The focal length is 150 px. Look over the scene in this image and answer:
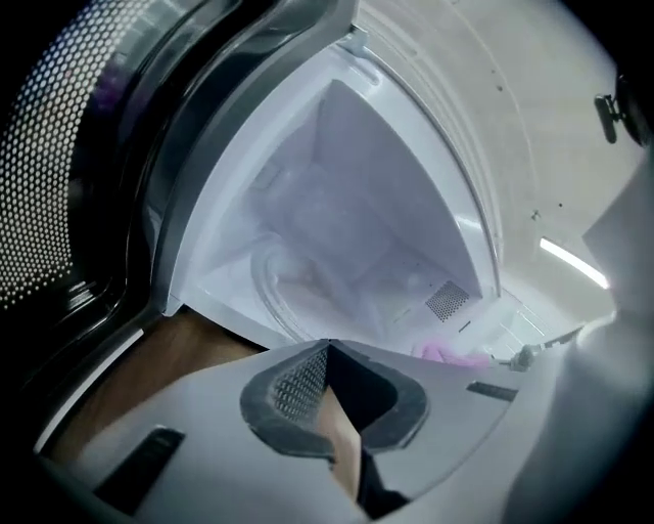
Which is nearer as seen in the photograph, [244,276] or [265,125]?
[265,125]

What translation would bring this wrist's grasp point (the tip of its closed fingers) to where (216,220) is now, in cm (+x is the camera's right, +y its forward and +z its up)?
(-7.9, -2.5, 8.1)

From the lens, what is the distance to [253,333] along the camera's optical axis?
0.411ft

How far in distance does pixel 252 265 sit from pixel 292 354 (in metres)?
0.14

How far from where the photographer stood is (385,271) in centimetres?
34.8

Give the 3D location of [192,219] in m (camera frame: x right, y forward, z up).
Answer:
(-0.080, 0.073, 0.027)

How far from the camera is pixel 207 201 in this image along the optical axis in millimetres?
73

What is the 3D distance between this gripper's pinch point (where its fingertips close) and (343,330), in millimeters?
124

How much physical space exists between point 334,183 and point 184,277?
30.9cm

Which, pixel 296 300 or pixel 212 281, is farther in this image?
pixel 296 300

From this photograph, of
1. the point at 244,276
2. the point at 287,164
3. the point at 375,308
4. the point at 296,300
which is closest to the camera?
the point at 244,276

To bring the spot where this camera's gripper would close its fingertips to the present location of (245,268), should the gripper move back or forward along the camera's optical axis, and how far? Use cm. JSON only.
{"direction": "forward", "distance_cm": 6.5}

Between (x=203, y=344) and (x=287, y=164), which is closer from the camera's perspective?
(x=203, y=344)

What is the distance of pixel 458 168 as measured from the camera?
3.28 inches

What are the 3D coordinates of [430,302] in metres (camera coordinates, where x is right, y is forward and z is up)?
(0.169, 0.220, -0.063)

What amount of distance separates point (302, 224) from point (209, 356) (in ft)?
1.01

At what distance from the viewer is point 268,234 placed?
298mm

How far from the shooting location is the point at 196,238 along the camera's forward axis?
0.08m

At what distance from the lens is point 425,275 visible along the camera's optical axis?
0.830 ft

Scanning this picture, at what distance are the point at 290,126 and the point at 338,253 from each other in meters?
0.33

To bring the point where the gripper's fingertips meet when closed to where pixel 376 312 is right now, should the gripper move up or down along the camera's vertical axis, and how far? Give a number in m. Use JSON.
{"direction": "down", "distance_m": 0.047}

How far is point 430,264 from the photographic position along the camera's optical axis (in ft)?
0.84

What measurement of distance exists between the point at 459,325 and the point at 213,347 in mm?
310

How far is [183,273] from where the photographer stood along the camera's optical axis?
9.2 cm

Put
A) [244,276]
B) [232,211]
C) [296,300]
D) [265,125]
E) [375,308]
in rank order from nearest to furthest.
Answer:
[265,125] → [232,211] → [244,276] → [296,300] → [375,308]

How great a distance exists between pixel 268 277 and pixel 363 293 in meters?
0.25

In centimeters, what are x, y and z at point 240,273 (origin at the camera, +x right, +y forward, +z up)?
(-9.7, 16.1, -1.1)
